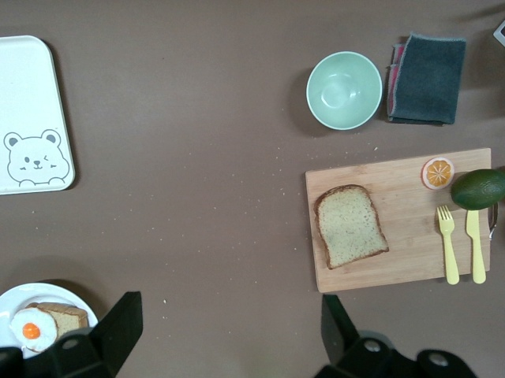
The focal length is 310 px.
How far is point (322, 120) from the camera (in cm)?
49.9
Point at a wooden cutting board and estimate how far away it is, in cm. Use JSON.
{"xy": [405, 204], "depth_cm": 55.5}
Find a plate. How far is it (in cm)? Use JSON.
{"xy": [16, 298], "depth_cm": 59.0}
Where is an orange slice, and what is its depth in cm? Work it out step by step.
Location: (437, 175)
Edges: (421, 173), (454, 173)
Size in pixels = 454 − 421 = 33 px
True size ≈ 5.8 cm
Distance = focal length × true size ÷ size in pixels = 310 × 5.8 ÷ 33 = 54.5 cm
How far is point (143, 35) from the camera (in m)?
0.518
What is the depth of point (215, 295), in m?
0.609
